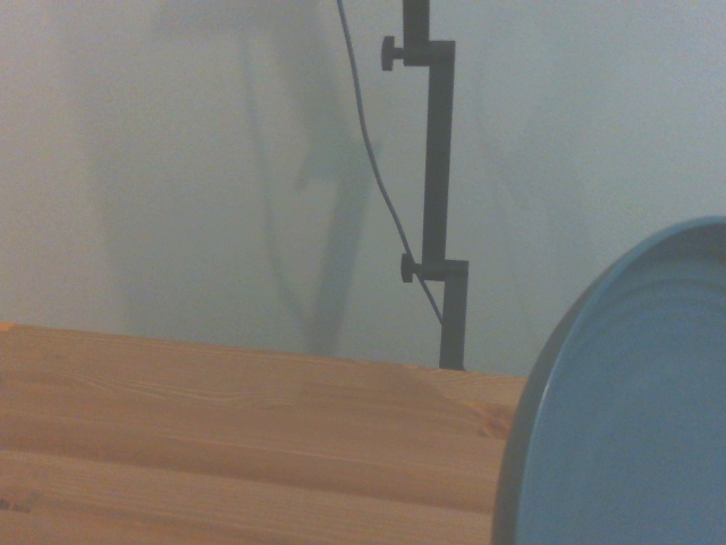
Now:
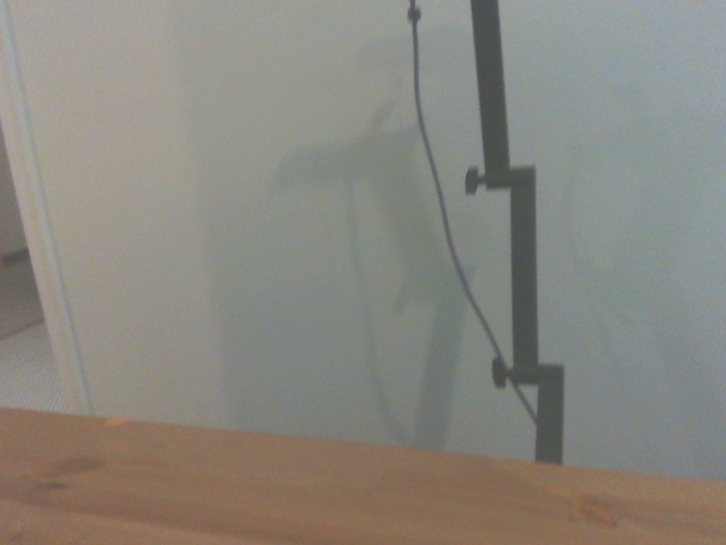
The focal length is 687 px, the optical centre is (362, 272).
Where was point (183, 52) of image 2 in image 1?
out of view
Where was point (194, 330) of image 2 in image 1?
[68, 237]
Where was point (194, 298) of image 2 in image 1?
[66, 203]
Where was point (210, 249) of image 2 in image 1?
[83, 151]
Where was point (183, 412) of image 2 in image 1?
[59, 319]
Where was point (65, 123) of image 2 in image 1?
out of view
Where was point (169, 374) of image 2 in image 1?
[41, 280]
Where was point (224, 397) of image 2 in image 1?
[105, 305]
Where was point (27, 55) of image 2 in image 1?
out of view
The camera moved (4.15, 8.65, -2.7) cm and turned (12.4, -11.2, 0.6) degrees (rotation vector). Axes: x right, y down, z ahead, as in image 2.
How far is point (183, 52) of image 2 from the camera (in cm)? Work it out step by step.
Same point in image 1: out of view, so can't triangulate
Depth: about 96.1 cm
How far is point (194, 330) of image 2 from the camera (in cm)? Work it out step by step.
Same point in image 1: (68, 237)
Lens distortion: small
With the camera's turn undone = (68, 237) rotated by (-12.4, 11.2, -0.6) degrees = (215, 387)
Disparity in y = 387 - 330 = 57 px
Pixels from centre = 387 - 272 = 115 px
Depth = (focal length * move down - pixels from centre * move ahead) / disparity = (687 * 8.65 - 115 * (-2.7)) / 57 = (5942.55 - (-310.5)) / 57 = 6253.05 / 57 = 109.7 cm
